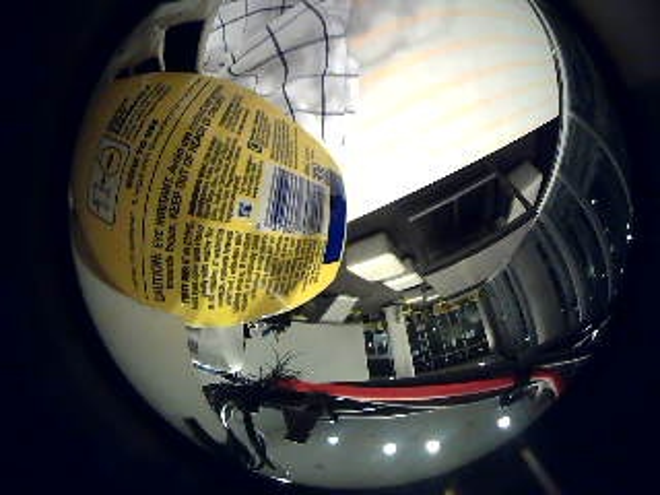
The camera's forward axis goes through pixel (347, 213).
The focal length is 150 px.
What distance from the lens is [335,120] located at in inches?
8.23

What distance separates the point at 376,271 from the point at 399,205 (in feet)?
2.61

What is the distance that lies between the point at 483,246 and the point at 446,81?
1.05 metres

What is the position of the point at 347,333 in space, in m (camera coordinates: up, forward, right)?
(-2.645, 2.648, -0.052)

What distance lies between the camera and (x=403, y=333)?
145.79 inches

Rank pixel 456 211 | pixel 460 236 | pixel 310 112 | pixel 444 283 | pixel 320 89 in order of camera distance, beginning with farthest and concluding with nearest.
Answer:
1. pixel 460 236
2. pixel 456 211
3. pixel 444 283
4. pixel 310 112
5. pixel 320 89

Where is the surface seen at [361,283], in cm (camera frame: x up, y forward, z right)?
(-131.9, 246.4, 20.4)

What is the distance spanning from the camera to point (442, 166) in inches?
13.17

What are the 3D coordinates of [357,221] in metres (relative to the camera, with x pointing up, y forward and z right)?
(-0.145, 1.445, 0.074)

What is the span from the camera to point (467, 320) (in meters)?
3.37

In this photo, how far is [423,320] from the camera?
408.9 cm

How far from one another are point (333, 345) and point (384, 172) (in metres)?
3.40

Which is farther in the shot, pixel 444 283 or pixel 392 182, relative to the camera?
pixel 444 283

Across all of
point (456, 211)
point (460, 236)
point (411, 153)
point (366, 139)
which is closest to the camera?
point (366, 139)

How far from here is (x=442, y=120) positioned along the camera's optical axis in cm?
25.7

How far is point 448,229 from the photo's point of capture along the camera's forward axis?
1.65 m

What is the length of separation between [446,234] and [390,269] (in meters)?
0.83

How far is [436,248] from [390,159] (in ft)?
6.88

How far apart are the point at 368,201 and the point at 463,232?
199.5 cm

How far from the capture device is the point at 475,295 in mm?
3551

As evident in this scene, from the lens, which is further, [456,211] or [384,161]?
[456,211]

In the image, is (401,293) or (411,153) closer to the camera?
(411,153)

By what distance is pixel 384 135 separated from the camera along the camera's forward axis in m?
0.27
